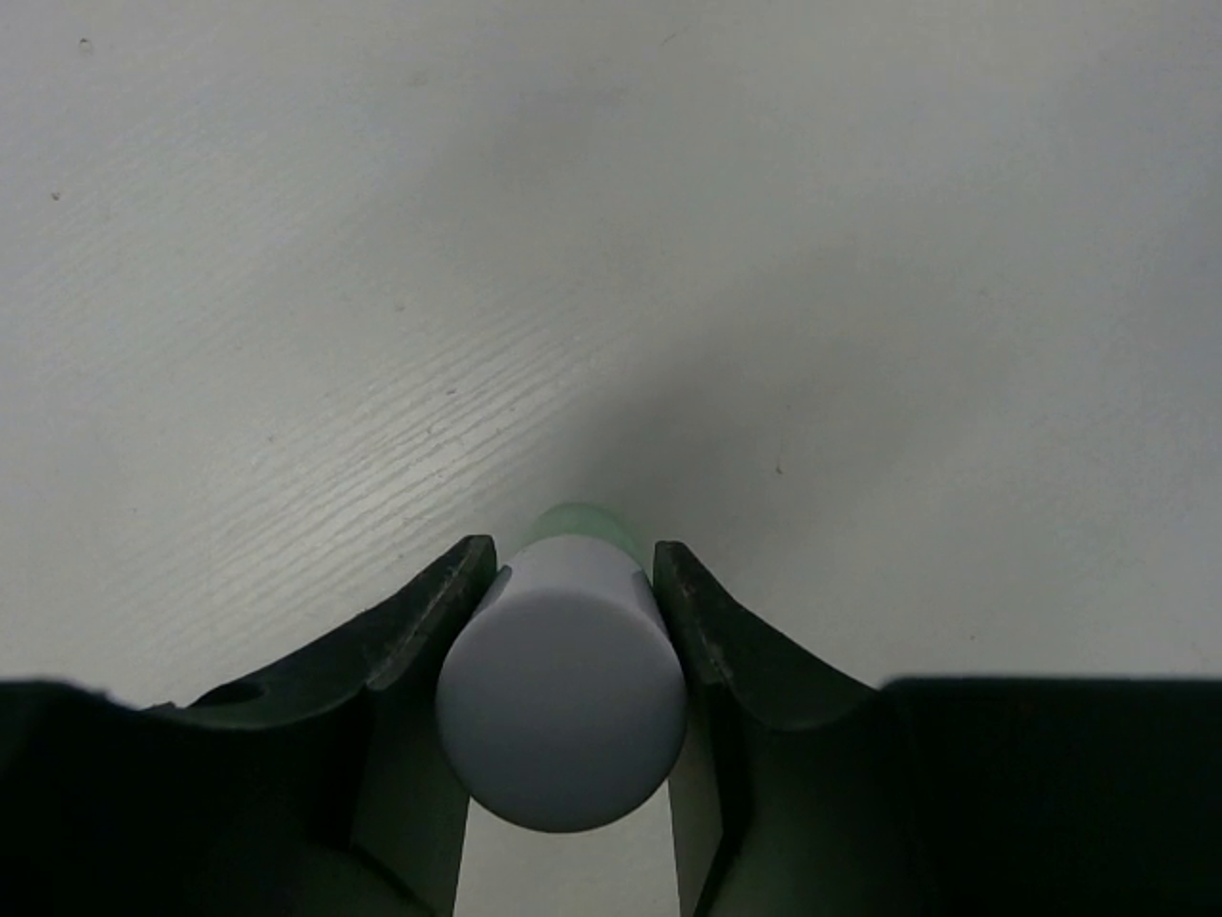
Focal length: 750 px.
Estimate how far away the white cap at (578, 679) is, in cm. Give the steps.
Real span ~ 3.0 cm
Opposite edges: (440, 733), (672, 644)
Span in the image = sqrt((672 - 440)**2 + (733 - 644)**2) = 248 px
Distance = focal length * real span / span in the image = 750 * 3.0 / 248 = 9.1 cm
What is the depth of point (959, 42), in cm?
19.9
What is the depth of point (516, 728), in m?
0.090
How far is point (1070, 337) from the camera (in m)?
0.204
